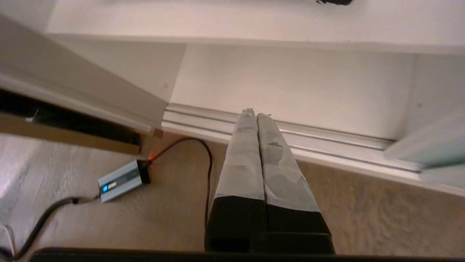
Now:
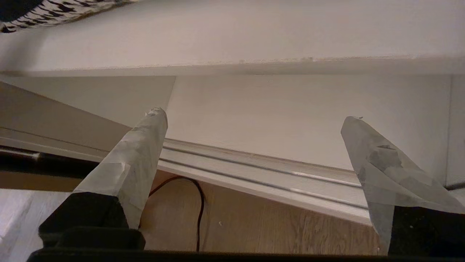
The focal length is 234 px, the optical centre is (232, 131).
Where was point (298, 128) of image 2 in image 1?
[296, 97]
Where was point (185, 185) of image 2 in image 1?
[193, 145]
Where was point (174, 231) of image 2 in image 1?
[185, 184]
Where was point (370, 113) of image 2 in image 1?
[352, 86]
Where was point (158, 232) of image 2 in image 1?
[169, 185]
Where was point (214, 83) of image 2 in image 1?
[223, 57]
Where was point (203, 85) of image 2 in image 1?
[213, 58]
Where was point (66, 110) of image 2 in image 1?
[101, 70]
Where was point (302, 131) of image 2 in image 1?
[299, 99]
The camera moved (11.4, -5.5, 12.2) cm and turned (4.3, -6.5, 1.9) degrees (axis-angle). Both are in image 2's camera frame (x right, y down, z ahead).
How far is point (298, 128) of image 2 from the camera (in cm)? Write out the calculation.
Match in image 1: (296, 97)
Lens distortion: small
Without the rotation = (296, 97) rotated by (-4.3, 6.5, -1.9) degrees = (324, 111)
Disparity in x = 324 - 298 = 26 px
Pixels from centre = 324 - 232 = 92 px
Depth = (focal length * move right - pixels from centre * move ahead) / disparity = (234 * 11.4 - 92 * 12.2) / 26 = (2667.6 - 1122.4) / 26 = 1545.2 / 26 = 59.4 cm
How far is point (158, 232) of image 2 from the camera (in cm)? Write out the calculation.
Match in image 1: (169, 185)
Lens distortion: small
Without the rotation = (169, 185) rotated by (-4.3, 6.5, -1.9) degrees = (198, 204)
Disparity in x = 198 - 158 = 40 px
Pixels from centre = 198 - 232 = -34 px
Depth = (focal length * move right - pixels from centre * move ahead) / disparity = (234 * 11.4 - (-34) * 12.2) / 40 = (2667.6 - (-414.8)) / 40 = 3082.4 / 40 = 77.1 cm
